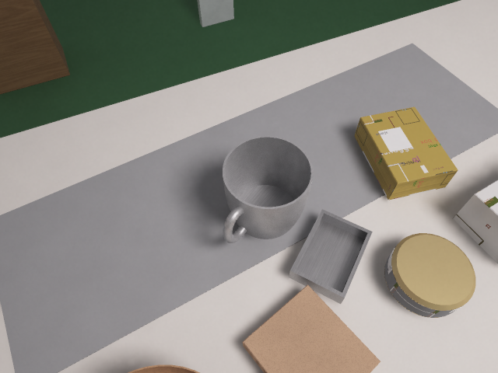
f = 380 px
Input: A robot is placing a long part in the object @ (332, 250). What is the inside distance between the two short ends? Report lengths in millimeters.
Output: 79
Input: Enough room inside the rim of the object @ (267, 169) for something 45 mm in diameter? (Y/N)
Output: Y.
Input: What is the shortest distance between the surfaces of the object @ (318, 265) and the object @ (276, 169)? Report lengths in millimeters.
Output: 18
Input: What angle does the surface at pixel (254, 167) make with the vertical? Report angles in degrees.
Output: 6
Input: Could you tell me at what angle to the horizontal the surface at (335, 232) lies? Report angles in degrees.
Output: 0
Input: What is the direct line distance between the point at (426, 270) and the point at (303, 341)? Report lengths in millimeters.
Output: 148
